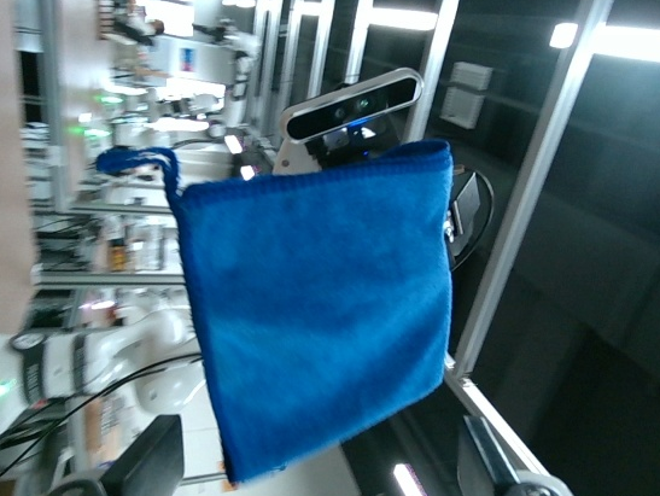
proximity winner the spot at pixel (638,243) vs the spot at pixel (63,59): The spot at pixel (63,59)
the towel at (317,309) camera distance: 0.218 m
spatial distance the towel at (317,309) to the spot at pixel (264,414): 0.054 m
the spot at pixel (204,239) compared to the spot at pixel (264,414), nearer: The spot at pixel (204,239)
the spot at pixel (428,191) depth from viewpoint: 0.236 m
distance camera to the spot at pixel (425,282): 0.248 m
